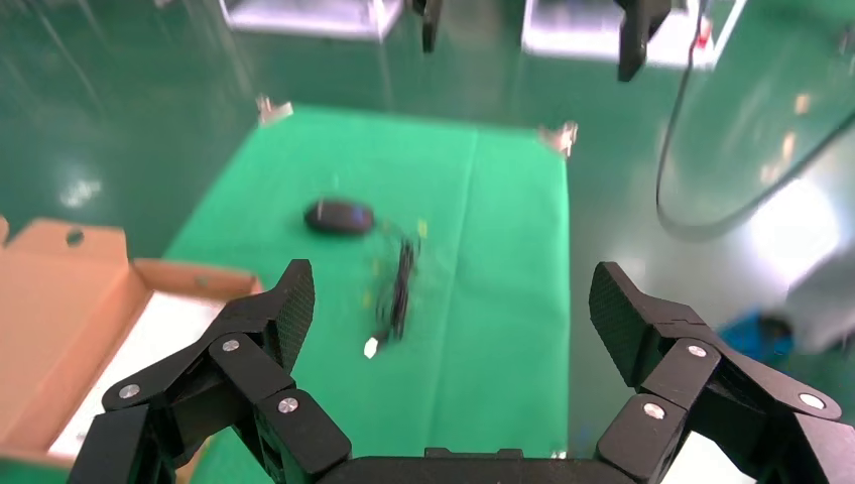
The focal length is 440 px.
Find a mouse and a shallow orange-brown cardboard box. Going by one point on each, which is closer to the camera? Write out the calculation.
Mouse: at (343, 217), depth: about 64.8 cm
Shallow orange-brown cardboard box: at (76, 292), depth: about 53.4 cm
Compare the depths: 53.4 < 64.8
Closer: shallow orange-brown cardboard box
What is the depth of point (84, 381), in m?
0.495
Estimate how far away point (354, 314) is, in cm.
57.2
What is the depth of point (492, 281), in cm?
60.4
